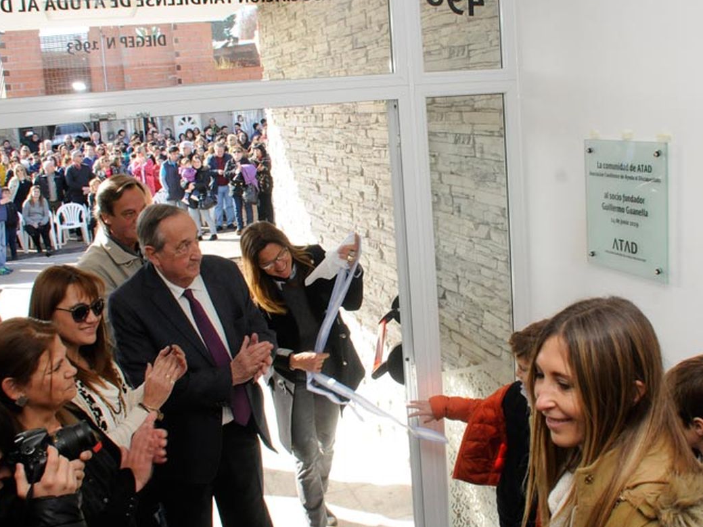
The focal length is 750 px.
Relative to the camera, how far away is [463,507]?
3346mm

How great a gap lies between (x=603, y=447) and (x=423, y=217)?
1.61m

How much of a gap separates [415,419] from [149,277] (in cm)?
120

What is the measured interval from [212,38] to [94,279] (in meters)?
0.93

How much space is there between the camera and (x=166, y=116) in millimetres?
2677

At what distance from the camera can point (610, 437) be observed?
58.9 inches

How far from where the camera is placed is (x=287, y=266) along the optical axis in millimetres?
3303

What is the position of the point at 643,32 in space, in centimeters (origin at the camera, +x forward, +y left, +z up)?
(226, -90, 71)

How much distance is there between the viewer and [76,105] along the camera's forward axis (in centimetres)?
254

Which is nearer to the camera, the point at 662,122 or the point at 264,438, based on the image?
the point at 662,122

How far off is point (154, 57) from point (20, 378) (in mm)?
1162

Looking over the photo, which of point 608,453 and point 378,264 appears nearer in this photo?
point 608,453

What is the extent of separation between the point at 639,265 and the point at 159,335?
5.64 feet

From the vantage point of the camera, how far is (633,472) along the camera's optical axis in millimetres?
1429

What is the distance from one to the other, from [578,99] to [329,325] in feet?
4.72

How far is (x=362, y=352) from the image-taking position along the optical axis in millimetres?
3626

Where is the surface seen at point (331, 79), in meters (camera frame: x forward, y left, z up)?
(2.77, 0.07, 0.68)

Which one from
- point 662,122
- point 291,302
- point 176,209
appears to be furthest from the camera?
point 291,302

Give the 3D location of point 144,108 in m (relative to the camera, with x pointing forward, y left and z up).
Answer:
(2.61, 0.71, 0.53)

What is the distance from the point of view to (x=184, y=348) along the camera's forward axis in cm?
285

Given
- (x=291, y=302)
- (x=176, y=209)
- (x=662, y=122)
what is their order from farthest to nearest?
(x=291, y=302) > (x=176, y=209) > (x=662, y=122)

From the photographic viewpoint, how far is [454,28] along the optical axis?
2894 mm

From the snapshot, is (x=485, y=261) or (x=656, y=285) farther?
(x=485, y=261)
